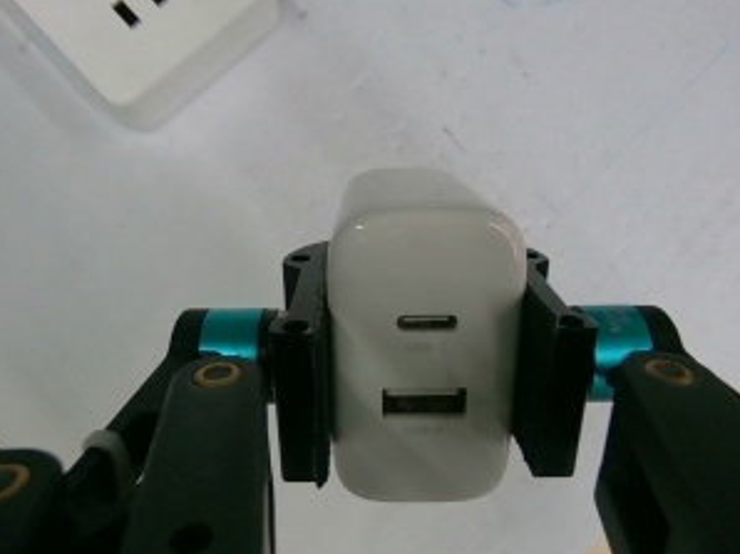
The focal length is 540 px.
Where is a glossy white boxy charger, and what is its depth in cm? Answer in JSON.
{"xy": [425, 281], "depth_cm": 8.9}
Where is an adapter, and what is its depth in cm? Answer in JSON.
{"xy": [147, 43], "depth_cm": 21.2}
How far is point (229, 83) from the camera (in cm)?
24.4
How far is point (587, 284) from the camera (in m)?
0.253
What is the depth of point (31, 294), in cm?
23.0
